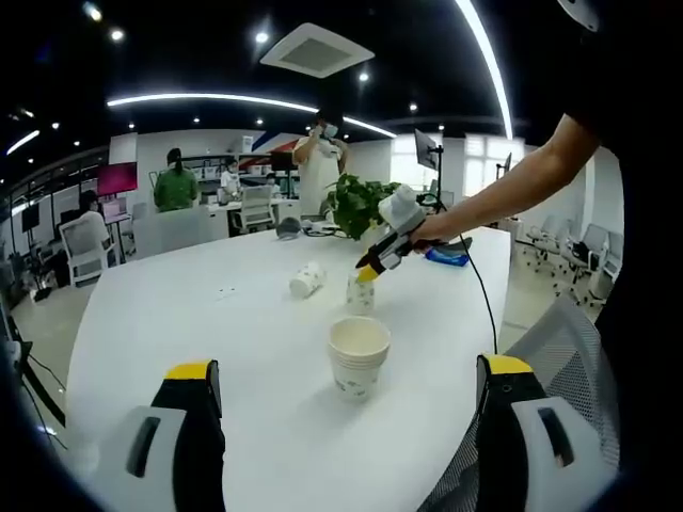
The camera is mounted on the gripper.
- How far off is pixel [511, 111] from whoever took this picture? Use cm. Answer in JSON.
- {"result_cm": 273.3}
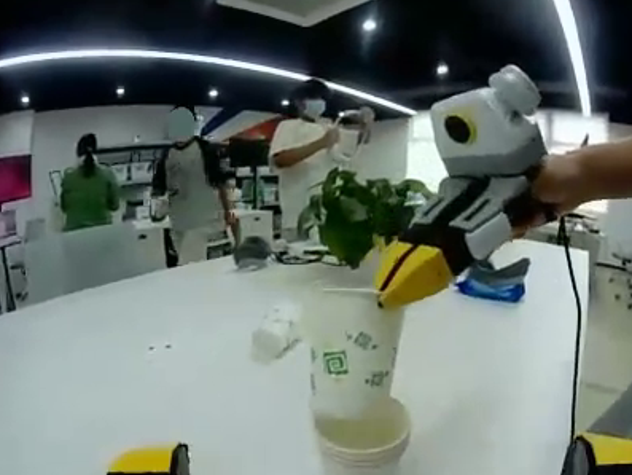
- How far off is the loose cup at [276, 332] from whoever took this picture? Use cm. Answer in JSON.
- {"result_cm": 50.1}
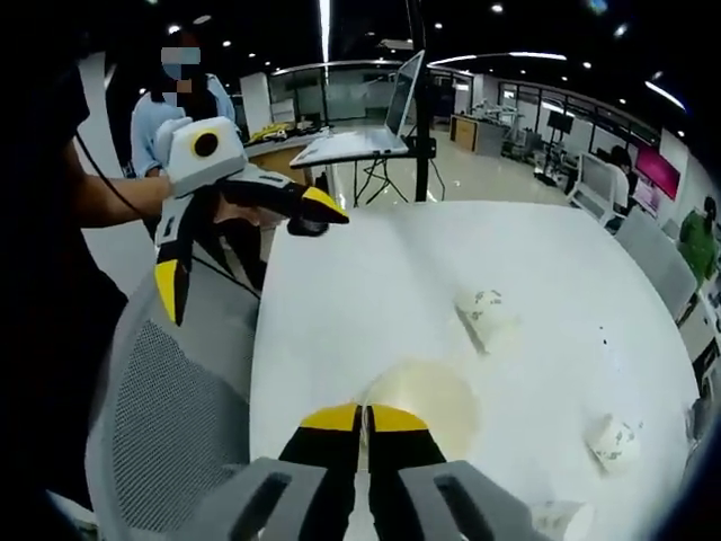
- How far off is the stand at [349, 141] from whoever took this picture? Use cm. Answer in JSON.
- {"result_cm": 56.9}
